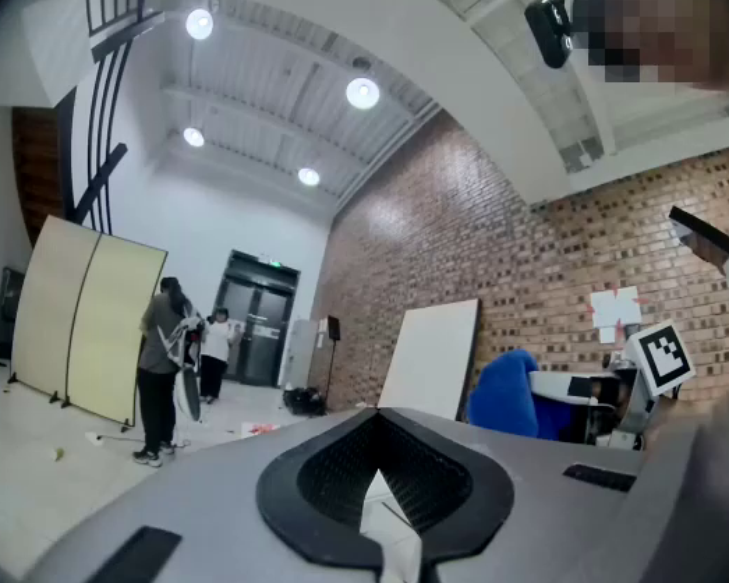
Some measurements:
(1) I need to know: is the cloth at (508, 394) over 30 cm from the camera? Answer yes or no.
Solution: No.
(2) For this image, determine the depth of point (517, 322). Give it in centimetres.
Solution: 130.0 cm from the camera.
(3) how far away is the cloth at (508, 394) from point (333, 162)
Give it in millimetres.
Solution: The distance is about 6473 mm.
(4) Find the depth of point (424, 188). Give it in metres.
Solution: Around 2.830 m.
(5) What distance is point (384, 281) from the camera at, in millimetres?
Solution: The camera is 3042 mm from point (384, 281).
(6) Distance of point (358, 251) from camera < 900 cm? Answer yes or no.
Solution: Yes.
